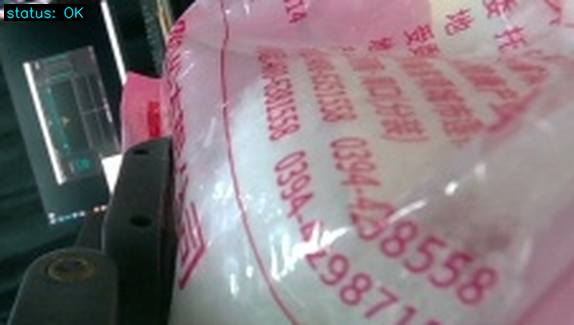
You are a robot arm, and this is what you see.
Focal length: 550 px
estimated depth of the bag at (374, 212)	67mm.
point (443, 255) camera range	64mm.
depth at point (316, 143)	77mm.
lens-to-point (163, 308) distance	85mm.
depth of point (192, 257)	82mm.
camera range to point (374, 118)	79mm.
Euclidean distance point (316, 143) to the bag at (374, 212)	14mm.
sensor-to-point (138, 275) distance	84mm.
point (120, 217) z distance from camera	91mm.
